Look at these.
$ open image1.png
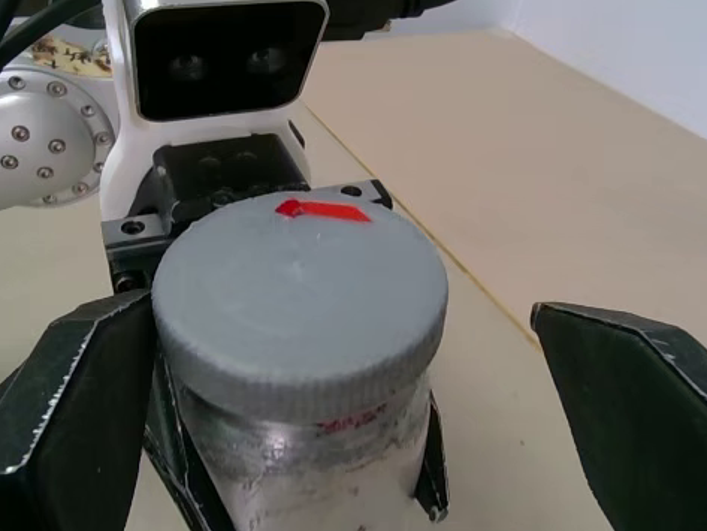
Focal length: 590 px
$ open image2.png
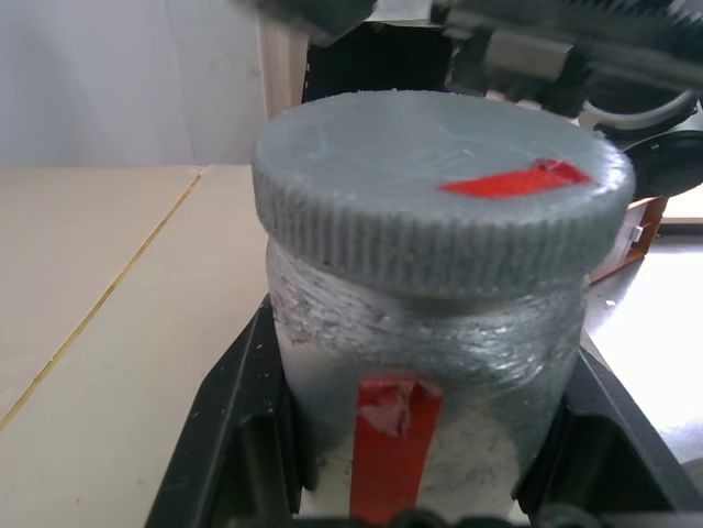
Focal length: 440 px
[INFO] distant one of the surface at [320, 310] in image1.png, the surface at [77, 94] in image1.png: The surface at [77, 94] in image1.png.
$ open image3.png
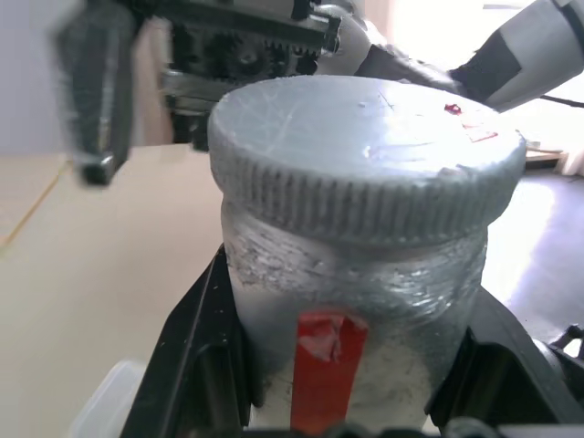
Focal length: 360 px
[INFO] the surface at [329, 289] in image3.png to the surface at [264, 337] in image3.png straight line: 1.5 centimeters.
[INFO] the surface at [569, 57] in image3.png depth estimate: 25.0 centimeters.
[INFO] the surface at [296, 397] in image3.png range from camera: 6.3 centimeters.
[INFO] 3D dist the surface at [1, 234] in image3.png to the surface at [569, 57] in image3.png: 54.6 centimeters.
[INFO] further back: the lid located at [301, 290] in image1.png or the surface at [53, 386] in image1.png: The lid located at [301, 290] in image1.png.
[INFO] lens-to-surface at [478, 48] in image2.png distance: 9.1 centimeters.
